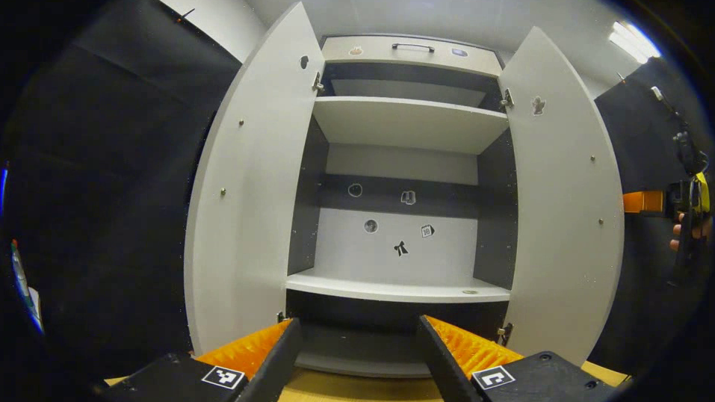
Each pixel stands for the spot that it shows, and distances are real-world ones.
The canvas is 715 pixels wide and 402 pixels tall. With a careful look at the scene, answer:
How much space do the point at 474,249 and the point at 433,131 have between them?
0.398 m

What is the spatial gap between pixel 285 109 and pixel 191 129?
2.464ft

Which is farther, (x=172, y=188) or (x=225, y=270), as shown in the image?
(x=172, y=188)

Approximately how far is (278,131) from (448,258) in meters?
0.575

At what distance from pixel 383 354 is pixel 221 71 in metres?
1.444

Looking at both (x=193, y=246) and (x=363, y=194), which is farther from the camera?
(x=363, y=194)

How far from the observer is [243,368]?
0.237 feet

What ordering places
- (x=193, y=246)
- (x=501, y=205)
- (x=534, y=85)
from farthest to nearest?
(x=501, y=205) → (x=534, y=85) → (x=193, y=246)

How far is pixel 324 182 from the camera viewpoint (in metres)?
0.706

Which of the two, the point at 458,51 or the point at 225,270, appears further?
the point at 458,51

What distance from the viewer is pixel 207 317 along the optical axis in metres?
0.184

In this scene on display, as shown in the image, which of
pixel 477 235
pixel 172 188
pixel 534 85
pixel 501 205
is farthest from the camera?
pixel 172 188

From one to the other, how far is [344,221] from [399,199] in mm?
174

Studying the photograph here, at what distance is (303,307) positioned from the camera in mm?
544

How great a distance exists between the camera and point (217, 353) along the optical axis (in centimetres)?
7.9

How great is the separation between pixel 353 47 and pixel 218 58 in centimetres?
80.8

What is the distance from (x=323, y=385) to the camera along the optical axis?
42.8 centimetres

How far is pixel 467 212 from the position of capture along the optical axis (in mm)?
651

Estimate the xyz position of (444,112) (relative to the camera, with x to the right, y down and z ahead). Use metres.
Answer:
(0.197, -0.234, 0.490)

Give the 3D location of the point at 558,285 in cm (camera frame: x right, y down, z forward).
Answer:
(29.6, 13.3, 23.7)

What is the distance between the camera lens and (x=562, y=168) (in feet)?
0.870

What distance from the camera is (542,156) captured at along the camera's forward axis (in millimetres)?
320

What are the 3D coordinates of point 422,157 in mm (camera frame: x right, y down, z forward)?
(195, -152, 694)
